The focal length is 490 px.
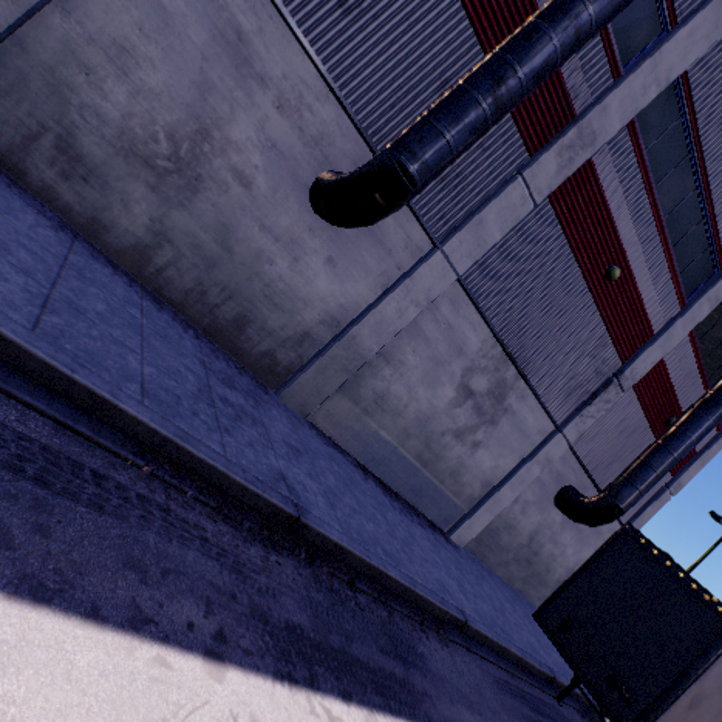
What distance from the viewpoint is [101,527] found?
420 cm

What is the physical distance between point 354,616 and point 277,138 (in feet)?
25.9

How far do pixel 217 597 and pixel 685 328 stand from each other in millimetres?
16574

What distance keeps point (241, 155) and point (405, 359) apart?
581 centimetres

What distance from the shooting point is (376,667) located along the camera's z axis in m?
6.01

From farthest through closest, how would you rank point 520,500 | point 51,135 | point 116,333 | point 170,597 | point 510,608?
point 520,500 → point 510,608 → point 51,135 → point 116,333 → point 170,597

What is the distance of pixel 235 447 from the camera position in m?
6.97

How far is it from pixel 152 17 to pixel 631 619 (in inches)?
517

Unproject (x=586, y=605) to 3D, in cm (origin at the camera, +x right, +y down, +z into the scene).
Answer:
(459, 493, 966)

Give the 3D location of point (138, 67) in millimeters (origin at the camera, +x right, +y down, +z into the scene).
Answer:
(-3394, -4551, 7963)

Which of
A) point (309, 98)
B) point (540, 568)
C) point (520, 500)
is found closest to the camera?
point (309, 98)

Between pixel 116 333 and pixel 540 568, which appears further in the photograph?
pixel 540 568

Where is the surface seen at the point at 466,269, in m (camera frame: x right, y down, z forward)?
(2.52, -2.15, 11.42)

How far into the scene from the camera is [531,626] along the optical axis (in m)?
15.3

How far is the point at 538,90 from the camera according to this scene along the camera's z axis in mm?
10325

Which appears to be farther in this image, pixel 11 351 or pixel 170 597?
pixel 11 351

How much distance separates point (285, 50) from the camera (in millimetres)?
8479

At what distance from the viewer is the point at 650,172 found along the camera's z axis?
40.6ft

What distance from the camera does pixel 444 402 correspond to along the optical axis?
43.6 feet

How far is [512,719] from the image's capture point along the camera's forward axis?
330 inches

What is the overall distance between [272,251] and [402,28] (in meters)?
4.75

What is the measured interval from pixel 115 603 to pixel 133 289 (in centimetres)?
613

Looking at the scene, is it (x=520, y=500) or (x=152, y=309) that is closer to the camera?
(x=152, y=309)
